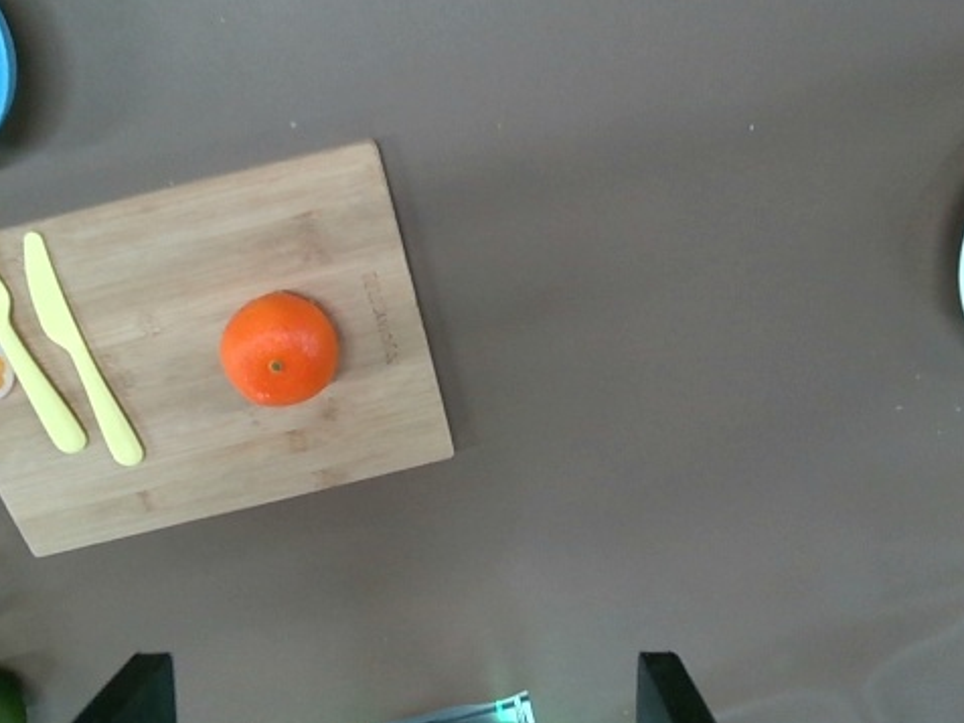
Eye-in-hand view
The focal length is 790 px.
Considering only the image's vertical axis, the way the orange @ (280, 347) lies from the wooden cutting board @ (310, 223) is down.
To be horizontally centred in the photo, the orange @ (280, 347) would need to move right.
